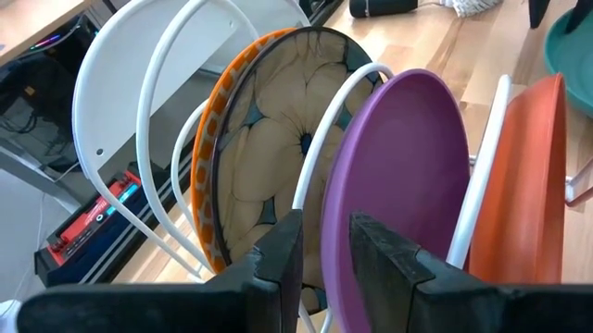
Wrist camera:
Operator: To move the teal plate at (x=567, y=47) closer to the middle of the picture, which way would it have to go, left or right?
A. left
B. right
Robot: A
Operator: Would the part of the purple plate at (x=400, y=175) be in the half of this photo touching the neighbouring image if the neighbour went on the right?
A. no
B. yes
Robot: B
